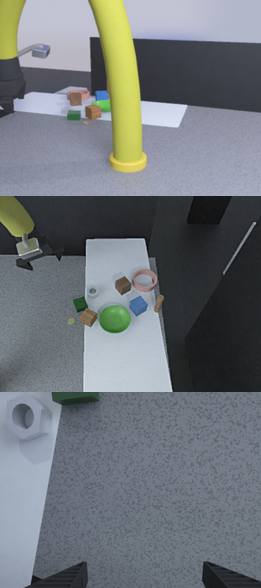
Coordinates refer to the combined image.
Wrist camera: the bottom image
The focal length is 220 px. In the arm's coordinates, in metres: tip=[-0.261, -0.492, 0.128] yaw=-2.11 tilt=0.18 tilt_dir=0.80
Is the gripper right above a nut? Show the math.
Nut: at (18, 416)
Where the gripper would land: (151, 539)
Offset right in the picture: about -0.140 m
Offset up in the picture: about 0.133 m
Picture right, in the arm's axes = (cos(yaw), sin(yaw)) = (cos(-2.11), sin(-2.11)) = (-0.513, -0.858)
Picture up, in the arm's axes = (-sin(yaw), cos(yaw)) = (0.858, -0.513)
Move = offset right * picture right + offset up * picture up = -0.140 * (-0.513, -0.858) + 0.133 * (0.858, -0.513) = (0.186, 0.052) m
Goal = tip + move = (-0.261, -0.492) + (0.186, 0.052) = (-0.075, -0.440) m
Distance to move = sqrt(0.186^2 + 0.052^2) = 0.193 m
Lined up (within 0.02 m)? 0.193 >= 0.02, so no
